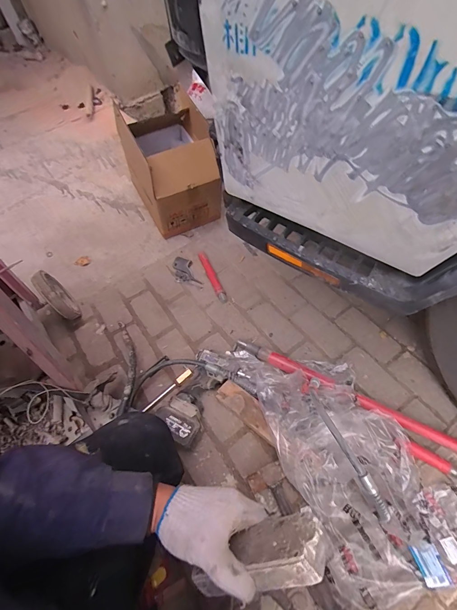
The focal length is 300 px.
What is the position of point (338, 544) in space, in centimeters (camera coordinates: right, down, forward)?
(22.6, 49.3, 62.2)

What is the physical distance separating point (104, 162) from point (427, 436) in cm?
158.7

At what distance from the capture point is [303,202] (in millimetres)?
477

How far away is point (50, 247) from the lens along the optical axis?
120.7cm

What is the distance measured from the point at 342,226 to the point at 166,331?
689 millimetres

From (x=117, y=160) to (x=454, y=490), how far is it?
170.9 cm

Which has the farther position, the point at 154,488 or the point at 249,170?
the point at 249,170

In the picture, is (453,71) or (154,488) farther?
(154,488)

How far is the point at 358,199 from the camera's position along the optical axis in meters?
0.409

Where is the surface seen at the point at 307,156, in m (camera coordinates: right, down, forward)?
(0.107, -0.203, 0.412)

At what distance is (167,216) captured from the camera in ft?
3.643

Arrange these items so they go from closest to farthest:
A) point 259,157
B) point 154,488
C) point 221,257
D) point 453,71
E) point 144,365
point 453,71, point 154,488, point 259,157, point 144,365, point 221,257

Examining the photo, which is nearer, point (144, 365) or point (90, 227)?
point (144, 365)

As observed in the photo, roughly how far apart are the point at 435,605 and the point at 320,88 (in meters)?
0.911

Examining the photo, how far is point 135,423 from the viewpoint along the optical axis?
0.557 meters

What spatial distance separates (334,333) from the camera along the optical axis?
943 millimetres

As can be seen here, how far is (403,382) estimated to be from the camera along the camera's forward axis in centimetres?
82.9

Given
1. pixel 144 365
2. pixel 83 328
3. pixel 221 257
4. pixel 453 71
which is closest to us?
pixel 453 71

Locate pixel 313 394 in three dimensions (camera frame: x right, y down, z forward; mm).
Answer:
(192, 202, 687)

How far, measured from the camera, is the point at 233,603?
572mm

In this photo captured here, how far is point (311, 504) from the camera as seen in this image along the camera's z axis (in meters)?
0.665

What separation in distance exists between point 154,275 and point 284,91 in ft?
2.809

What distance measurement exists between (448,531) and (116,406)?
77.3 cm
